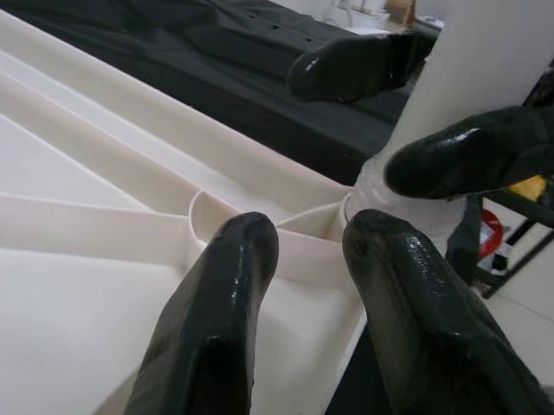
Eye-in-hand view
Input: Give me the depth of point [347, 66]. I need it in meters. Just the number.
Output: 0.164
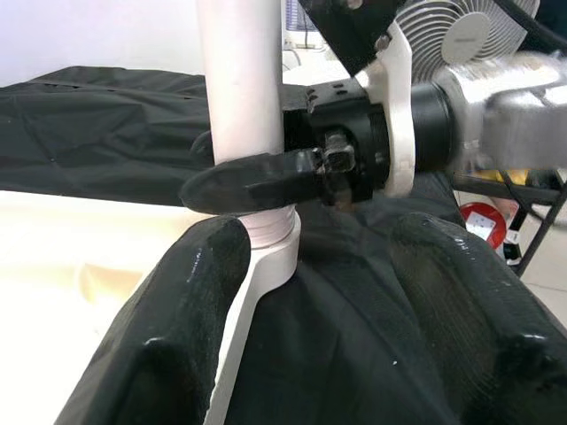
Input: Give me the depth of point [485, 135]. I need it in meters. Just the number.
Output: 0.165
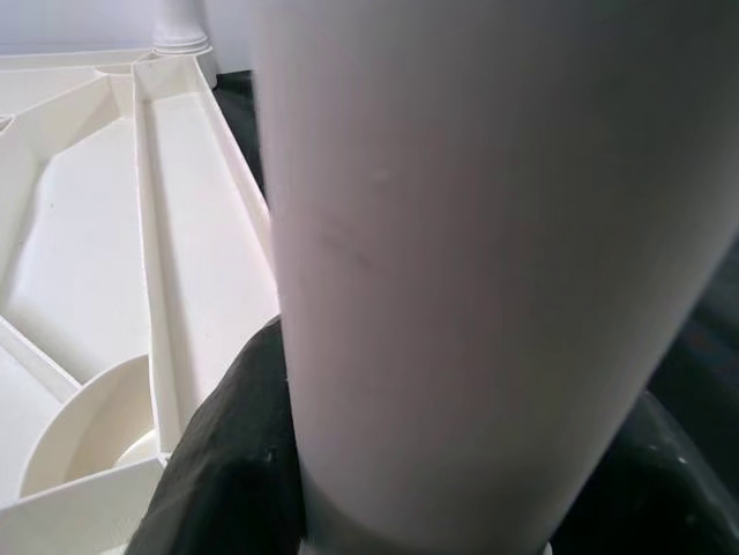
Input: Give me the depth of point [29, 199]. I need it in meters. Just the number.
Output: 0.259
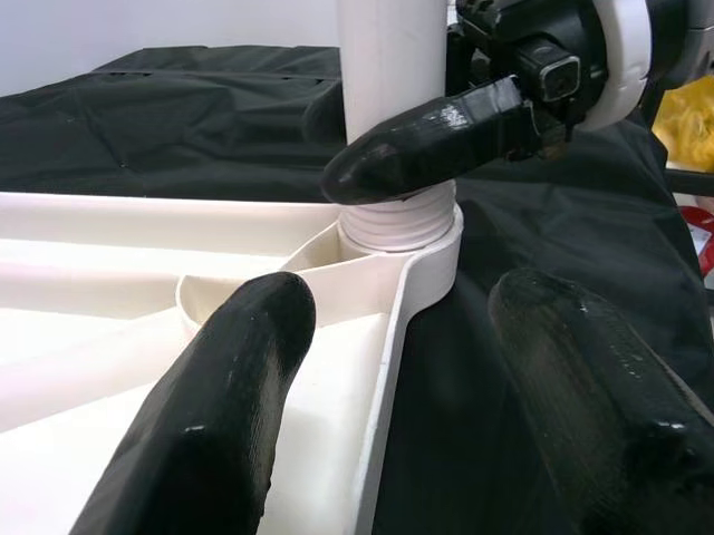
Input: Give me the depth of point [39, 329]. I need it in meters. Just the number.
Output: 0.215
